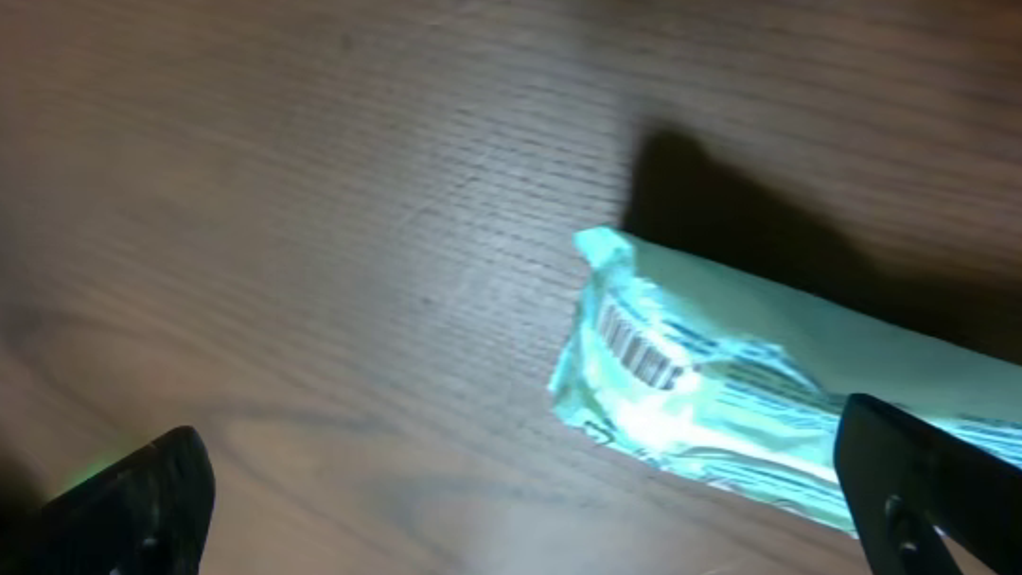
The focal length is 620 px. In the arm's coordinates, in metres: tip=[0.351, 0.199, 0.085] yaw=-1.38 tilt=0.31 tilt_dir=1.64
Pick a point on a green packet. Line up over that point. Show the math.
Green packet: at (714, 364)
Where the gripper would land: (585, 286)
Error right in the image ≈ 0.032 m
Error up in the image ≈ -0.010 m
Image right, in the arm's axes = (cos(yaw), sin(yaw)) = (cos(-1.38), sin(-1.38)) = (0.190, -0.982)
Image up, in the arm's axes = (-sin(yaw), cos(yaw)) = (0.982, 0.190)
Move = error right · image right + error up · image up = 0.032 · (0.190, -0.982) + (-0.010) · (0.982, 0.190) = (-0.004, -0.033) m
New position = tip + move = (0.351, 0.199) + (-0.004, -0.033) = (0.347, 0.166) m
Distance to move = √((-0.004)² + (-0.033)²) = 0.033 m
Lined up to begin with (within 0.02 m)? 0.033 ≥ 0.02, so no
